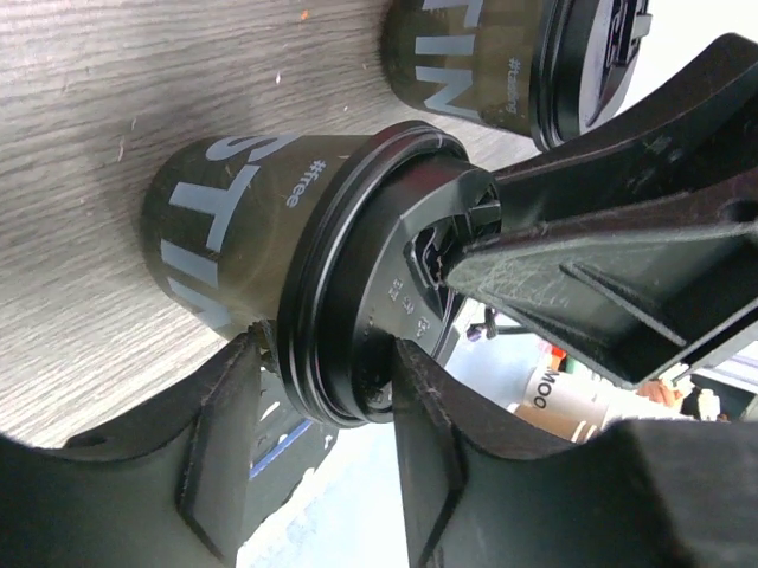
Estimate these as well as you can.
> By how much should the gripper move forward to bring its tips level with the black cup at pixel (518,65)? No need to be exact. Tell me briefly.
Estimated 12 cm.
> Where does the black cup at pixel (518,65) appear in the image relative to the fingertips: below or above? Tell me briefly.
In the image, the black cup at pixel (518,65) is above the fingertips.
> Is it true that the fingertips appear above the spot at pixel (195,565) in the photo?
Yes.
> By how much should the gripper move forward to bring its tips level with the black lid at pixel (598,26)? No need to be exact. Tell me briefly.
Estimated 13 cm.
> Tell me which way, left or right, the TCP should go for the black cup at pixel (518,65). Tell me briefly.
Looks like right.
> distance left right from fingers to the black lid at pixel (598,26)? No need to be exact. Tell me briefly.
Estimate: 11 cm to the right.
